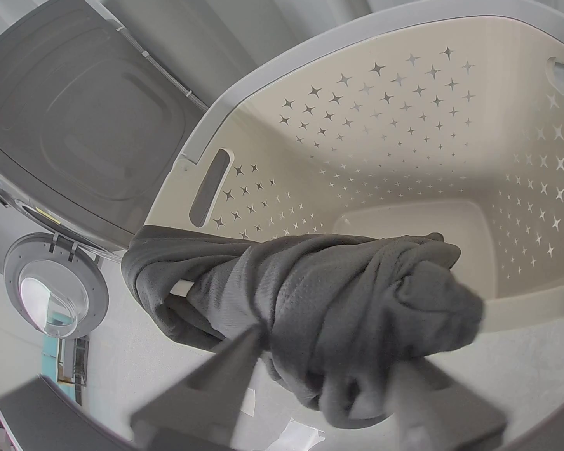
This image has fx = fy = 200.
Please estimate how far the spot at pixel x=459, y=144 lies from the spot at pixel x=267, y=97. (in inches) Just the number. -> 11.1
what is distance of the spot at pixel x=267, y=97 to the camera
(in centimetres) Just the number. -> 24.3
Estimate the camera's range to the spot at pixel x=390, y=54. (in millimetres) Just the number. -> 151
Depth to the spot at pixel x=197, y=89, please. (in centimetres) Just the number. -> 51.1
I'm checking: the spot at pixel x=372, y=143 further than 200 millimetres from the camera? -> yes
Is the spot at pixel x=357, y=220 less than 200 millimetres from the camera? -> no
